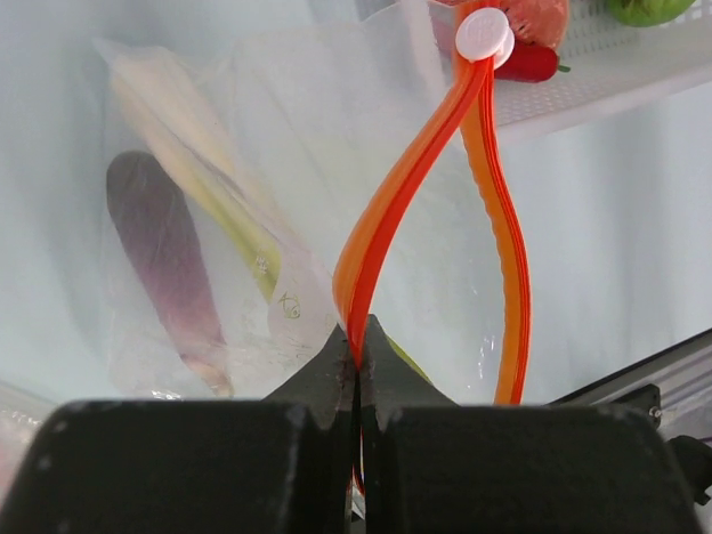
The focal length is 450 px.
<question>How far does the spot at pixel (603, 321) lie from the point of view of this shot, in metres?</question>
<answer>The range from the camera to the spot at pixel (603, 321) is 0.53 metres.</answer>
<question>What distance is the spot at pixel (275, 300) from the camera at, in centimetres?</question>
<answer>From the viewpoint of this photo, the spot at pixel (275, 300) is 36 centimetres away.</answer>
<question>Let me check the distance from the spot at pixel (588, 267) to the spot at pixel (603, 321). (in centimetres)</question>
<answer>distance from the spot at pixel (588, 267) to the spot at pixel (603, 321) is roughly 8 centimetres</answer>
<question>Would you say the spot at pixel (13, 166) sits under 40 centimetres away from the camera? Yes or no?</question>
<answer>yes</answer>
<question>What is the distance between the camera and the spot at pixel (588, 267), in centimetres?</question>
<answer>The camera sees the spot at pixel (588, 267) at a depth of 50 centimetres.</answer>
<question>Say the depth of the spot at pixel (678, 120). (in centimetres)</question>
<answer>Seen from the camera, the spot at pixel (678, 120) lies at a depth of 49 centimetres.</answer>
